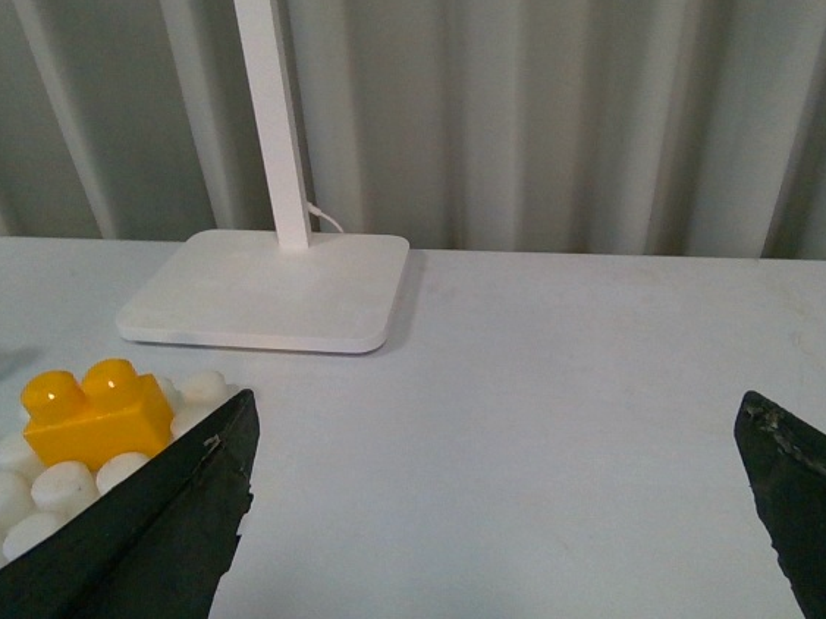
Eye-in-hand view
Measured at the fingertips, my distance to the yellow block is 10 inches.
